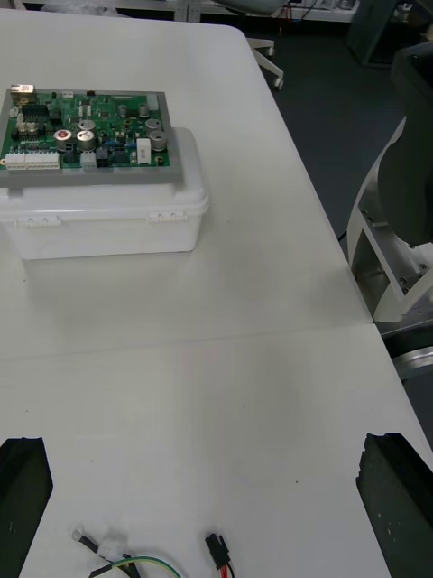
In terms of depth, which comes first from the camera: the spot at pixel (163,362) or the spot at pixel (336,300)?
The closer one is the spot at pixel (163,362).

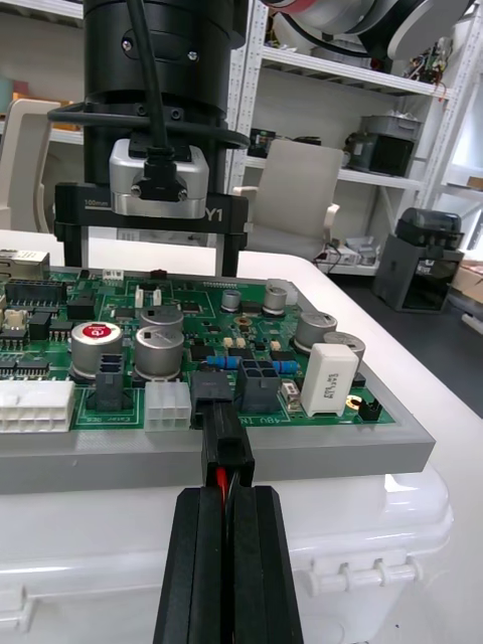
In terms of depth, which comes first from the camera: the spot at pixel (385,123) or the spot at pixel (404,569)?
The closer one is the spot at pixel (404,569).

